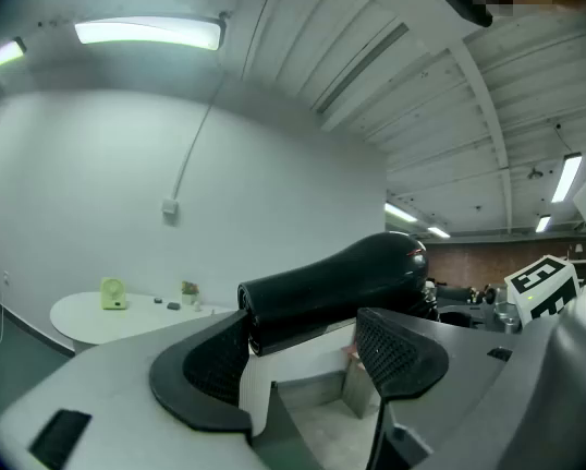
Looking at the spot at pixel [309, 375] and the spot at pixel [412, 308], the camera sits closer to the spot at pixel [412, 308].
Of the spot at pixel [260, 185] and the spot at pixel [385, 197], nearest the camera position is the spot at pixel [260, 185].
The image puts the spot at pixel [324, 344] at a depth of 133 cm.
Along the camera's viewing axis, the spot at pixel [195, 223] is 98 cm out.
In this image, the depth of the spot at pixel [234, 107] is roughly 106 cm.
The segment joining the spot at pixel [234, 107] and the spot at pixel [195, 223] has a length of 93 cm.
